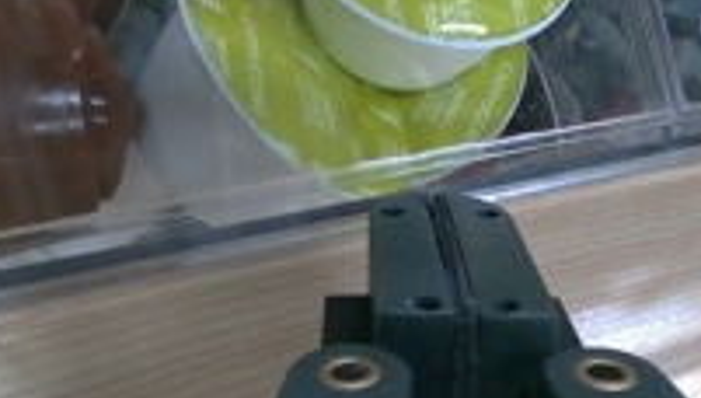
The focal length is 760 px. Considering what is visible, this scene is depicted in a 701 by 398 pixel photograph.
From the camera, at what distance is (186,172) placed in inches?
4.66

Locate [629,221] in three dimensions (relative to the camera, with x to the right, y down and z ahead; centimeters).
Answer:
(8.5, 0.7, 22.6)

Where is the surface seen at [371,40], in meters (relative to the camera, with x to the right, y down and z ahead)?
(0.003, -0.025, 0.122)

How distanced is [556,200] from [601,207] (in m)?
0.01

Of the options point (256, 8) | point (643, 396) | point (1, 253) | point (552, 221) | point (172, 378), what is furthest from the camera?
point (552, 221)

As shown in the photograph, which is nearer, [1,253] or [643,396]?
[643,396]

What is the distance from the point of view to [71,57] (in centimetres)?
11.5

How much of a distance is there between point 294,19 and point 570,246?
12.2 centimetres

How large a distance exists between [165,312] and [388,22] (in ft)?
0.31

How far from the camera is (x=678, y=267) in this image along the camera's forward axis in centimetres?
21.8

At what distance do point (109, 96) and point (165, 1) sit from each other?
0.02 m

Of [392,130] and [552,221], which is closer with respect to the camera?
[392,130]

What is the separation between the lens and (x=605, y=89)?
0.17 metres

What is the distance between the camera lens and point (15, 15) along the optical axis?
0.11 meters

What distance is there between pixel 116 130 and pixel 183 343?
0.07m

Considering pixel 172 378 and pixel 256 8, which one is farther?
pixel 172 378

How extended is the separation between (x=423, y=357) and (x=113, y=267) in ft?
0.14

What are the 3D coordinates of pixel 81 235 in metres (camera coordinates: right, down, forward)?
(-0.037, 0.005, 0.106)

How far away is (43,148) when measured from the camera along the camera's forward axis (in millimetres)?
110

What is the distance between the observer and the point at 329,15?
0.12m

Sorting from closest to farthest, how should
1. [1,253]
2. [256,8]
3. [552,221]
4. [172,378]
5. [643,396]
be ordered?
1. [643,396]
2. [1,253]
3. [256,8]
4. [172,378]
5. [552,221]

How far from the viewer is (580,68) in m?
0.17

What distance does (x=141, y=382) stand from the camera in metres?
0.17
